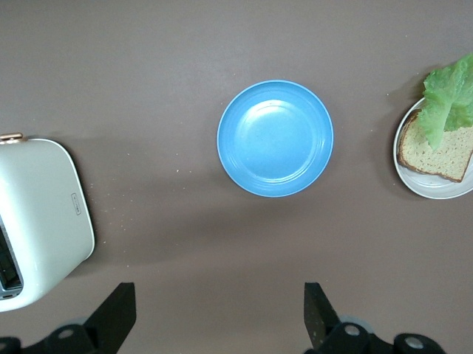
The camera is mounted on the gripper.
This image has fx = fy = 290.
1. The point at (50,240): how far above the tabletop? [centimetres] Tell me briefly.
Its height is 12.8 centimeters.
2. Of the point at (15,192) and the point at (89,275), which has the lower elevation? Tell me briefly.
The point at (89,275) is lower.
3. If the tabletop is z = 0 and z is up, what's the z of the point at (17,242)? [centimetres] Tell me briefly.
Its height is 16.3 centimeters.
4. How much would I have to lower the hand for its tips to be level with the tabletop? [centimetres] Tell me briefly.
I'd estimate 36.3 centimeters.
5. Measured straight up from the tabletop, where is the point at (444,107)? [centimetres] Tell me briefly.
It's 4.2 centimeters up.
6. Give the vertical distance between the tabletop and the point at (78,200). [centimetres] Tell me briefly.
Its height is 3.4 centimeters.
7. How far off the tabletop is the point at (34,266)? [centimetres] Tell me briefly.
It's 15.8 centimeters up.
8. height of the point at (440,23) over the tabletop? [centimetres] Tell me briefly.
Its height is 0.0 centimeters.
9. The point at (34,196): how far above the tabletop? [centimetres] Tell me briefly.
Its height is 13.0 centimeters.
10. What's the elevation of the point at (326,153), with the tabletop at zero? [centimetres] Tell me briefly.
Its height is 2.0 centimeters.
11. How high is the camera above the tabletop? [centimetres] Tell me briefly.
The camera is at 51.1 centimeters.
